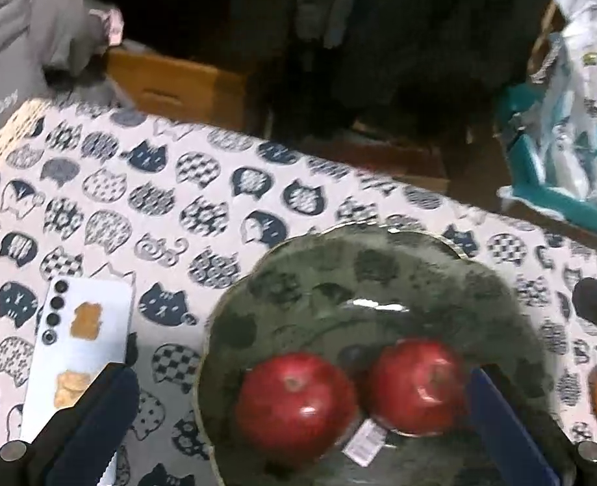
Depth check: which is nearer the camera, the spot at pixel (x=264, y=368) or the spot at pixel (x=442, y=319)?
spot at pixel (x=264, y=368)
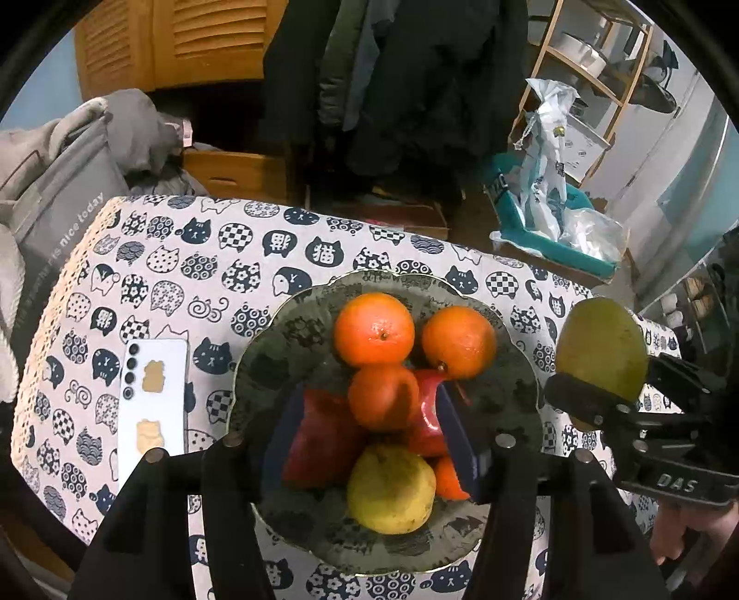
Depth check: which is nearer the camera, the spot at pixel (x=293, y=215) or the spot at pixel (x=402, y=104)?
spot at pixel (x=293, y=215)
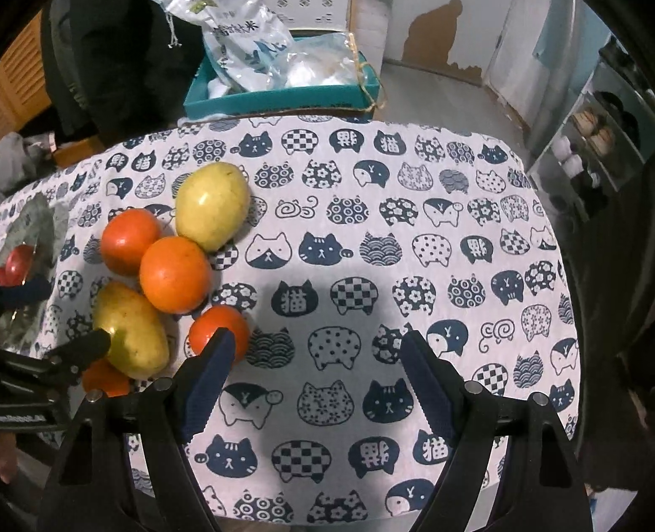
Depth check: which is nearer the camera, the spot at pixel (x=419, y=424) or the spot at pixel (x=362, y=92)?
spot at pixel (x=419, y=424)
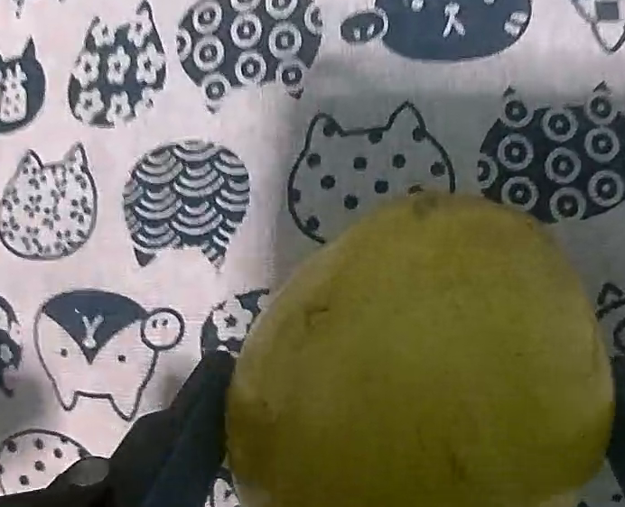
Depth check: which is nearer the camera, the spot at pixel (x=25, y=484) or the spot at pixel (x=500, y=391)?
spot at pixel (x=500, y=391)
